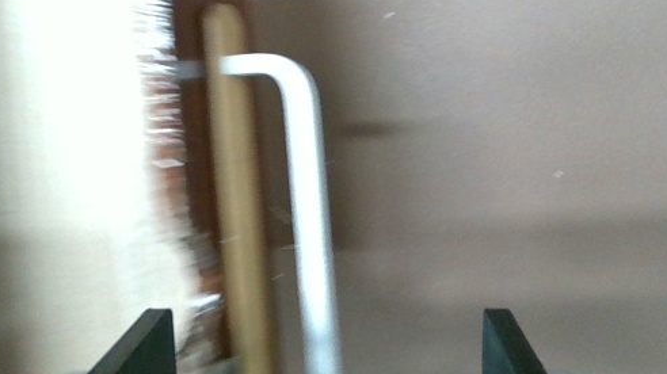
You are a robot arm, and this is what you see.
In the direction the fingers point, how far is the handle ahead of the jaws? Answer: About 1.5 inches
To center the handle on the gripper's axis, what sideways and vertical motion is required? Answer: Left by 0.2 inches, down by 0.9 inches
